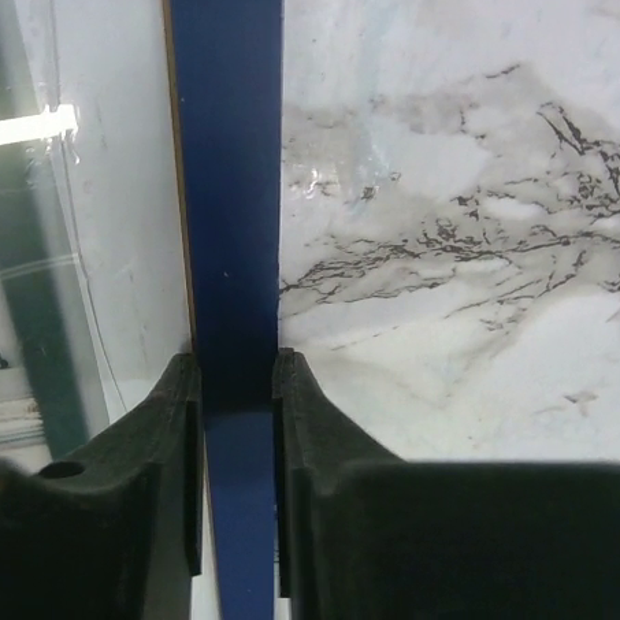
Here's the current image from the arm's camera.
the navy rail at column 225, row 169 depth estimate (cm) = 12
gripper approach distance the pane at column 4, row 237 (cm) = 1
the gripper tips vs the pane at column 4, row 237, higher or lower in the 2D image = lower
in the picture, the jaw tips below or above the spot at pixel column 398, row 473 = above
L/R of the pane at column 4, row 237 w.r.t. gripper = left
